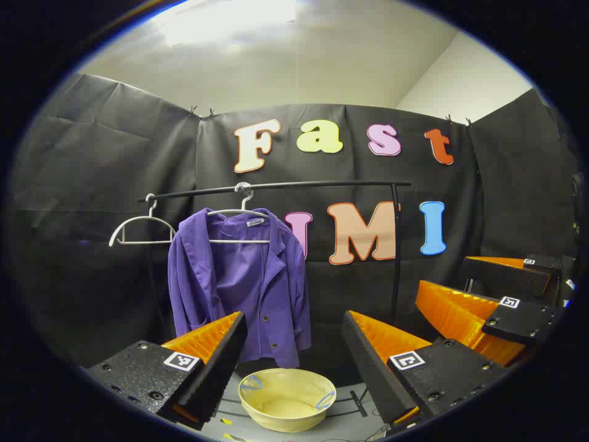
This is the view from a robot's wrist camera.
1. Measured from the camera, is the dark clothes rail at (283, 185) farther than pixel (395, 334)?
yep
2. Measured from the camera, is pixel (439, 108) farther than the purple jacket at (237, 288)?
yep
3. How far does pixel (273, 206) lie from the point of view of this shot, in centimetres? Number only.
88.3
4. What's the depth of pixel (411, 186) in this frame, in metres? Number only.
0.798
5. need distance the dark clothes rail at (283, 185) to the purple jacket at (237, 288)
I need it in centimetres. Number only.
35.6
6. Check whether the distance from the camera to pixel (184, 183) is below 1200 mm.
yep
